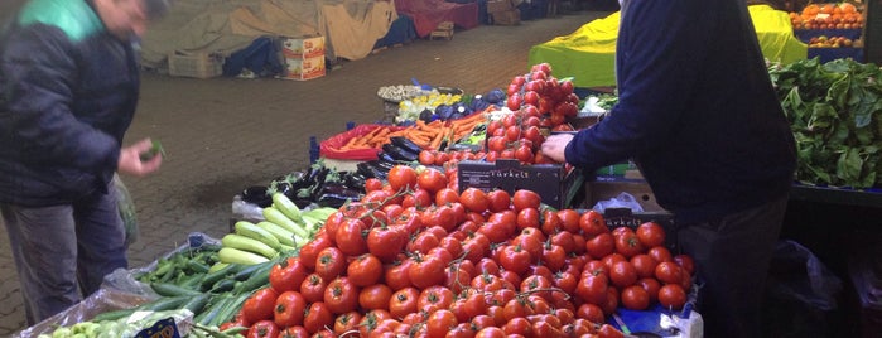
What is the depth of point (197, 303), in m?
3.357
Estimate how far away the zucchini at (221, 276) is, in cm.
373.6
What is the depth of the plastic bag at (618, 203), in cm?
365.2
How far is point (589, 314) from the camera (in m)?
2.594
